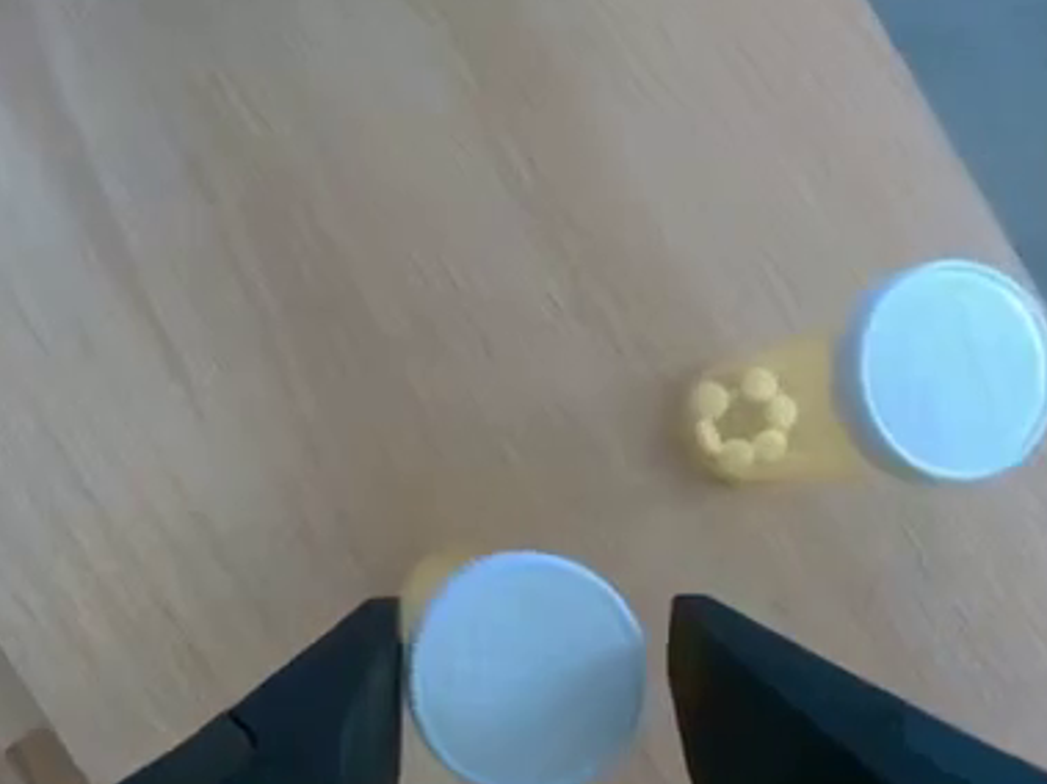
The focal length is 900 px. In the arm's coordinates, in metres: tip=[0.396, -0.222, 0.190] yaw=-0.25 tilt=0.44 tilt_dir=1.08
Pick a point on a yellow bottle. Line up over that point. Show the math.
Yellow bottle: at (523, 672)
Spot straight below the gripper: (550, 632)
Offset right in the picture ≈ -0.007 m
Offset up in the picture ≈ -0.003 m
Picture right, in the arm's axes = (cos(yaw), sin(yaw)) = (cos(-0.25), sin(-0.25)) = (0.969, -0.247)
Picture up, in the arm's axes = (-sin(yaw), cos(yaw)) = (0.247, 0.969)
Move = offset right · picture right + offset up · picture up = -0.007 · (0.969, -0.247) + (-0.003) · (0.247, 0.969) = (-0.008, -0.001) m
New position = tip + move = (0.396, -0.222) + (-0.008, -0.001) = (0.388, -0.223) m
Length of the move = √((-0.008)² + (-0.001)²) = 0.008 m
Lined up already (within 0.02 m)? 0.008 < 0.02, so yes
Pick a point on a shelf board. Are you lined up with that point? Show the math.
Shelf board: at (62, 285)
Spot straight below the gripper: (550, 632)
Offset right in the picture ≈ -0.074 m
Offset up in the picture ≈ 0.054 m
Picture right, in the arm's axes = (cos(yaw), sin(yaw)) = (cos(-0.25), sin(-0.25)) = (0.969, -0.247)
Picture up, in the arm's axes = (-sin(yaw), cos(yaw)) = (0.247, 0.969)
Move = offset right · picture right + offset up · picture up = -0.074 · (0.969, -0.247) + 0.054 · (0.247, 0.969) = (-0.058, 0.071) m
New position = tip + move = (0.396, -0.222) + (-0.058, 0.071) = (0.338, -0.151) m
Length of the move = √((-0.058)² + 0.071²) = 0.092 m
Lined up (within 0.02 m)? 0.092 ≥ 0.02, so no
